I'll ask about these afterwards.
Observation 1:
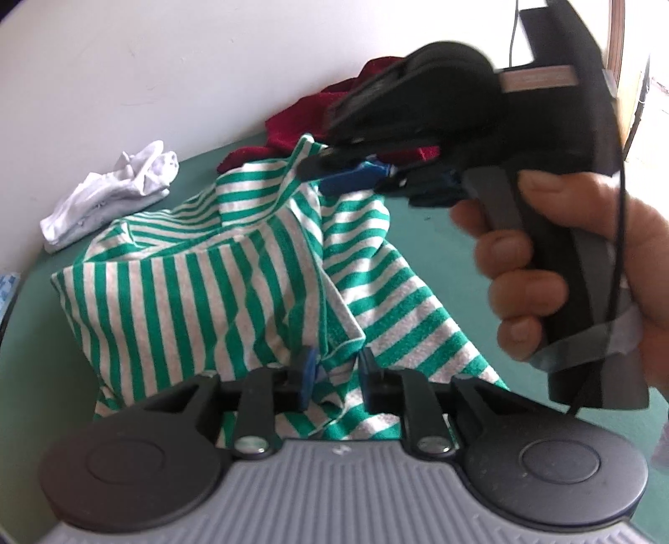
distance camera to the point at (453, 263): 22 centimeters
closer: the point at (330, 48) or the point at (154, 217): The point at (154, 217)
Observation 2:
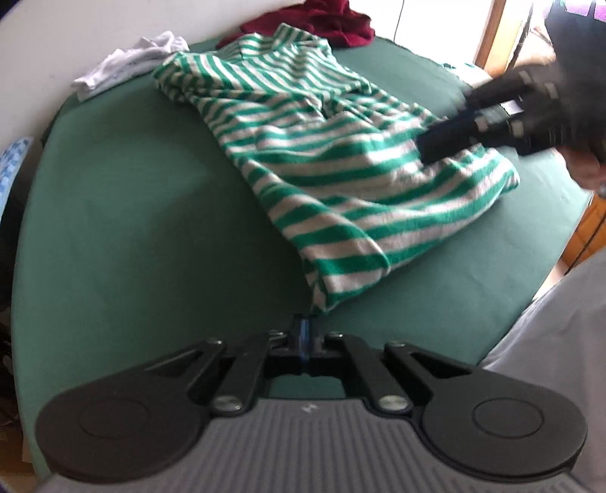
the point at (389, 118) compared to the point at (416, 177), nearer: The point at (416, 177)
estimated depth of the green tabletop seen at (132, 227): 20 centimeters
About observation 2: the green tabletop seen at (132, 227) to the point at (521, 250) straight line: 35 centimeters
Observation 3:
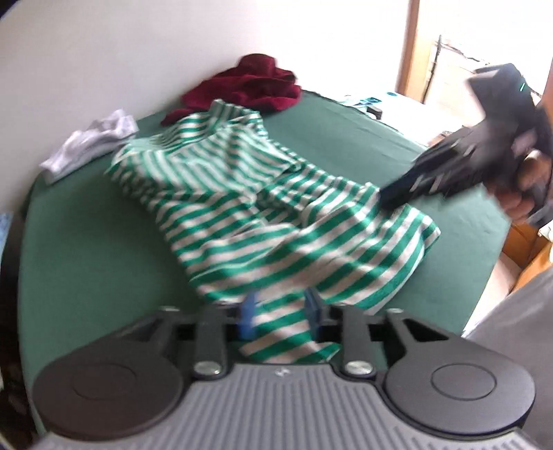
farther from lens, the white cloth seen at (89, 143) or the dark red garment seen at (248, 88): The dark red garment
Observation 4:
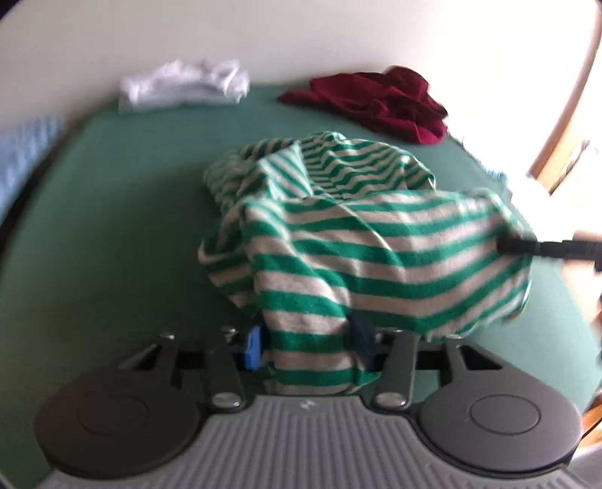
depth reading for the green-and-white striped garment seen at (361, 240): 16 centimeters
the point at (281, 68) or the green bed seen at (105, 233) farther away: The point at (281, 68)
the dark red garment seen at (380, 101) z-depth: 50 centimeters
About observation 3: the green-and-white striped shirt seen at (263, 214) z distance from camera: 32 centimeters
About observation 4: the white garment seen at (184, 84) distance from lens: 40 centimeters
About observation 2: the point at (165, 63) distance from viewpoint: 28 centimeters
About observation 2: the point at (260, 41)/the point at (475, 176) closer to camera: The point at (475, 176)
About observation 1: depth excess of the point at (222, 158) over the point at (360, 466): 38 centimeters
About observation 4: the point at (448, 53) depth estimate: 58 centimeters
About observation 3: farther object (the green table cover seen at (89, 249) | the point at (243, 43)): The point at (243, 43)
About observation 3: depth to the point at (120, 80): 48 centimeters
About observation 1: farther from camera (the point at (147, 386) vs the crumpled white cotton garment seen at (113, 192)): The crumpled white cotton garment seen at (113, 192)
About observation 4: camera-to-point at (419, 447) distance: 4 centimeters
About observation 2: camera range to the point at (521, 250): 21 centimeters
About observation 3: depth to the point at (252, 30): 62 centimeters
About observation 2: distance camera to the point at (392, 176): 20 centimeters
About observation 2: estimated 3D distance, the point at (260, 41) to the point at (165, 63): 20 centimeters
